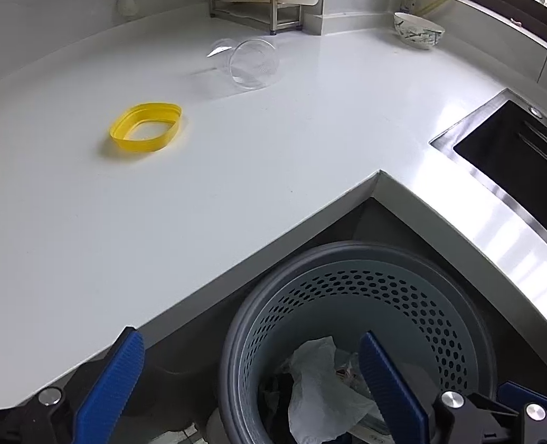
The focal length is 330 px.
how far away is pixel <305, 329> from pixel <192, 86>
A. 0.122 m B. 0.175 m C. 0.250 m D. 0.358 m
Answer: D.
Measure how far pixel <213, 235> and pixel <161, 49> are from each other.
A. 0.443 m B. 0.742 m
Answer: A.
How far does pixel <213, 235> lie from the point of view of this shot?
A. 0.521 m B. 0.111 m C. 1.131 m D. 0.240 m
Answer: D.
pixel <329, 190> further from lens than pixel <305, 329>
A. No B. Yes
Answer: A.
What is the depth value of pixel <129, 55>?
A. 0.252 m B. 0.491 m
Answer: B.
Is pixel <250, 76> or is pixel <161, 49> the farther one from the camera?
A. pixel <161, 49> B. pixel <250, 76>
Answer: A.
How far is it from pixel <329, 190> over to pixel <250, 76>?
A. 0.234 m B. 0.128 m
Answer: A.
